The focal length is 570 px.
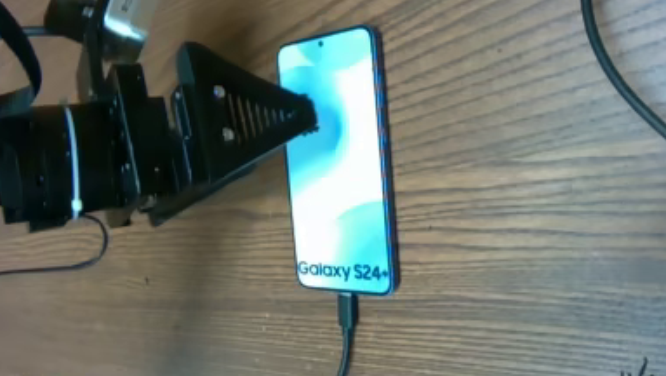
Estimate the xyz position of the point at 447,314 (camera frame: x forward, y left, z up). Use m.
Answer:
(0.323, -0.067, -0.073)

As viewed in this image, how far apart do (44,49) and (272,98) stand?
374mm

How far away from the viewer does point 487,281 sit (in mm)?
306

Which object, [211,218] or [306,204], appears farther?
[211,218]

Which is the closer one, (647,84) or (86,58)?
(647,84)

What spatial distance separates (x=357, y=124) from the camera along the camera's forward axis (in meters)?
0.339

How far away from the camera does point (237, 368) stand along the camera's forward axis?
0.437 metres

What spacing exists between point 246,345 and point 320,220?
133 mm

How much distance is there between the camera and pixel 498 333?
30.6cm

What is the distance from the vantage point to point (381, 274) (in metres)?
0.337

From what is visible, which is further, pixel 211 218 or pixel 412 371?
pixel 211 218

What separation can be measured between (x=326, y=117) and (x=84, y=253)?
1.086 ft

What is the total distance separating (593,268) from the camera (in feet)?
0.896

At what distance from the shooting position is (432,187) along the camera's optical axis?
322 millimetres

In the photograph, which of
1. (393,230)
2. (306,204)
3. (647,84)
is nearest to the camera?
(647,84)

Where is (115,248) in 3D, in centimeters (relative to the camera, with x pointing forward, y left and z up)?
(52.0, 19.9, -5.5)

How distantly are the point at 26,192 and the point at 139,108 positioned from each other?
6.4cm

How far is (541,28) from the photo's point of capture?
27.8 centimetres

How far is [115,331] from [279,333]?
0.700ft

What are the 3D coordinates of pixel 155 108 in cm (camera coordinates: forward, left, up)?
(27.6, 8.6, 3.8)

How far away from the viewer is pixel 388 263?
33.4cm

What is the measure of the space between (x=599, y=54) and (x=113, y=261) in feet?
1.442

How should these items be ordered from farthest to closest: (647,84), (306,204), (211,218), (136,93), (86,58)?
1. (211,218)
2. (306,204)
3. (86,58)
4. (136,93)
5. (647,84)
